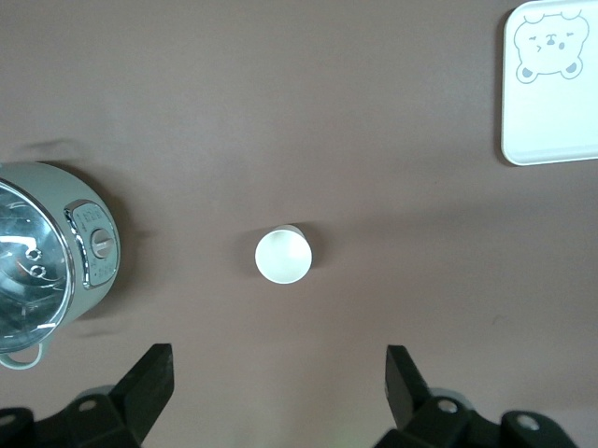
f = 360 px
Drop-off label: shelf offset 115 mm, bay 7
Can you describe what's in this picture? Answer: A pale rounded appliance with a clear front, a small white round object and a white tray with an animal drawing lie on a plain greyish surface, with black gripper fingers at the bottom edge.
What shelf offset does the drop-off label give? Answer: 115 mm
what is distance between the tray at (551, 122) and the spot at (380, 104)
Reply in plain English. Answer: About 25.4 cm.
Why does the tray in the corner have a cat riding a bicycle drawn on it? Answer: The drawing on it is actually a simple outline of a bear, with no bicycle.
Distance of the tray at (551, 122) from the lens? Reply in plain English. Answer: Its depth is about 52.9 cm.
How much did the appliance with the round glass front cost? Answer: I can't tell its price from a photo.
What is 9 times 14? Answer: It's 126.
